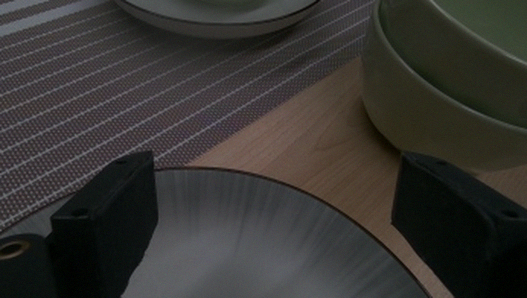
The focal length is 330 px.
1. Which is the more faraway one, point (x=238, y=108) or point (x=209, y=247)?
point (x=238, y=108)
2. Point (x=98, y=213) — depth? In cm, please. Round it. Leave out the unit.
6
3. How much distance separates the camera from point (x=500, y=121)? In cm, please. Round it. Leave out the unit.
14
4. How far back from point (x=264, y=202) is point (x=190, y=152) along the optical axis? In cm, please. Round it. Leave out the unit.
5
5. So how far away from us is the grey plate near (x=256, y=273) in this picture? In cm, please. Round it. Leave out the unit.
14
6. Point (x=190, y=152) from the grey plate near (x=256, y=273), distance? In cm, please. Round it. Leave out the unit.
7
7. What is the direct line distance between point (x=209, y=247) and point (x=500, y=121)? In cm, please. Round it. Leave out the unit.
13
